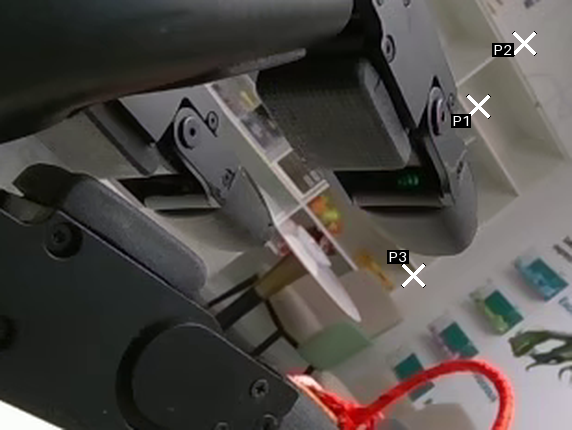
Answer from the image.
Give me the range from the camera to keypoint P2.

3.78 m

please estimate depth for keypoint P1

4.15 m

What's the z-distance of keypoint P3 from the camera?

4.23 m

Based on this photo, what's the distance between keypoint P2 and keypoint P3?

1.43 m

